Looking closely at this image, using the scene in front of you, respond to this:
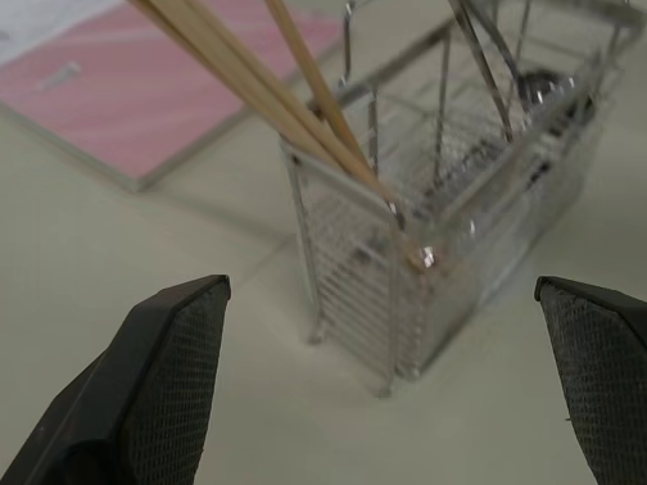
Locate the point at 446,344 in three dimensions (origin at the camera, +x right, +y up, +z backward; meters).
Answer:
(0.071, -0.059, -0.288)

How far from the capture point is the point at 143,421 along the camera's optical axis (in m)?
0.062

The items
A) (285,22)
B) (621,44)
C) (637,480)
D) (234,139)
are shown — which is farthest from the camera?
(234,139)

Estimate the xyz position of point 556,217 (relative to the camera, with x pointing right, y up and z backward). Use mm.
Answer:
(158, 17, -338)

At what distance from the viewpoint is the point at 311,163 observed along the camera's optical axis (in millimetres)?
196

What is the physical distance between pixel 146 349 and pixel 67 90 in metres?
0.515

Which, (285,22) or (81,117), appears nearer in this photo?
(285,22)

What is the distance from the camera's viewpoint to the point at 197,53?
0.611ft

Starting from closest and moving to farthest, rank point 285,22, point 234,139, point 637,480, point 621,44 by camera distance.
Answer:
point 637,480
point 285,22
point 621,44
point 234,139

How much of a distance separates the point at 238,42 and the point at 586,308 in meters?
0.151

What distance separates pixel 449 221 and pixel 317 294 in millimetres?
118

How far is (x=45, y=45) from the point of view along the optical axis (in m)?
0.561

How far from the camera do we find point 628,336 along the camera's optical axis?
0.071 metres

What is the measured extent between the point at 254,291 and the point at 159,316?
252 mm

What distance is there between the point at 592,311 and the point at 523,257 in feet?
0.838

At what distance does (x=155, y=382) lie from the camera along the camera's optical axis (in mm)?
66

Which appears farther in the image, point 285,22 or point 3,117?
point 3,117

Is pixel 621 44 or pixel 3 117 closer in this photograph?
pixel 621 44

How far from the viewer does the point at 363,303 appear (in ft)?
0.815

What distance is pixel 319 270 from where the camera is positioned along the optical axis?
0.842ft

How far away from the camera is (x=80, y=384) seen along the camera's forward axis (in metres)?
0.064

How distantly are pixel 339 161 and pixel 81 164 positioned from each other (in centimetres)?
31.6

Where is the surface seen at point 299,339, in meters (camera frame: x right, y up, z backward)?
(-0.014, -0.057, -0.299)
